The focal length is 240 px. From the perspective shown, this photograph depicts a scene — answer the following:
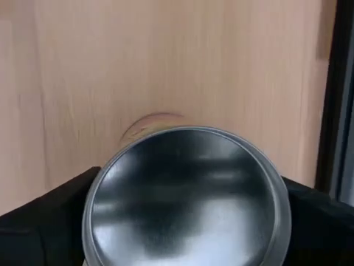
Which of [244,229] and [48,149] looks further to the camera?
[48,149]

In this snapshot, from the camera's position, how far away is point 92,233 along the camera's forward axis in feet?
0.25

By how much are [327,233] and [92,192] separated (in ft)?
0.23

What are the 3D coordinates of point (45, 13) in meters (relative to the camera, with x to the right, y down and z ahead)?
(-0.084, -0.076, 0.146)

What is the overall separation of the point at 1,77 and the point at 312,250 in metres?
0.23

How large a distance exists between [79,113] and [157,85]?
58 mm

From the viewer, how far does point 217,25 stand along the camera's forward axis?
17.6 cm

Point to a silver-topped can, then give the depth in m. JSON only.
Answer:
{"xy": [187, 193], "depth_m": 0.084}

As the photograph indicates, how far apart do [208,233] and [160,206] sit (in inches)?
0.79

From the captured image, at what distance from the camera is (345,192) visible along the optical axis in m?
0.26

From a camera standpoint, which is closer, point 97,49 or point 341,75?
point 97,49

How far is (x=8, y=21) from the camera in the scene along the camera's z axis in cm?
17.8

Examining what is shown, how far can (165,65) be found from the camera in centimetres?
17.0

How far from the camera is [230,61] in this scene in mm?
182

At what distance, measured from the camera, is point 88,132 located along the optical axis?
163mm

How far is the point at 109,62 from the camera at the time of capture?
0.524 ft

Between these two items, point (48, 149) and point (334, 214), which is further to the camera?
point (48, 149)

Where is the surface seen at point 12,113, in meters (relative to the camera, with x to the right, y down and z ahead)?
(-0.137, -0.016, 0.188)
